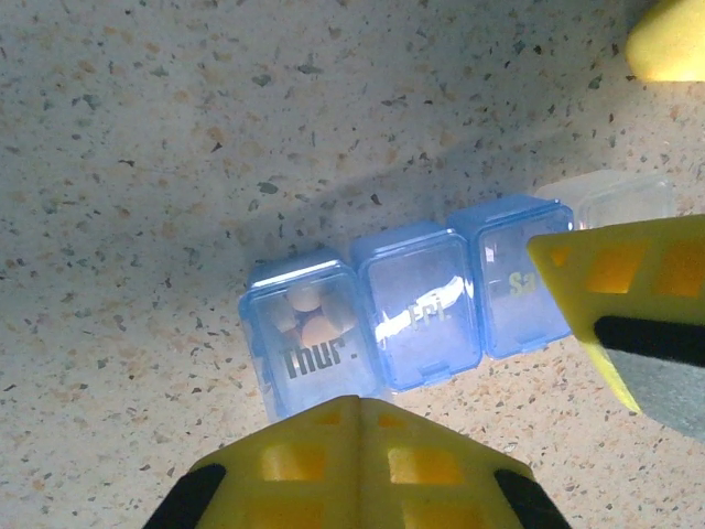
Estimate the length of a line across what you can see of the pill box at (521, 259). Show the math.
True size ~ 4.2 cm
Opposite edges: (504, 197), (545, 345)
Apparent size = sqrt((545 - 504)**2 + (345 - 197)**2) = 154 px
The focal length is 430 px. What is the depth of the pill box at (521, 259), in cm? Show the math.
Distance = focal length * true size / apparent size = 430 * 4.2 / 154 = 11.7 cm
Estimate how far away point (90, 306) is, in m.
0.113
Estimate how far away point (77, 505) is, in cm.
13.0
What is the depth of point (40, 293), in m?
0.110
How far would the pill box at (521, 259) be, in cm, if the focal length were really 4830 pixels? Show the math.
Distance = focal length * true size / apparent size = 4830 * 4.2 / 154 = 131.7 cm
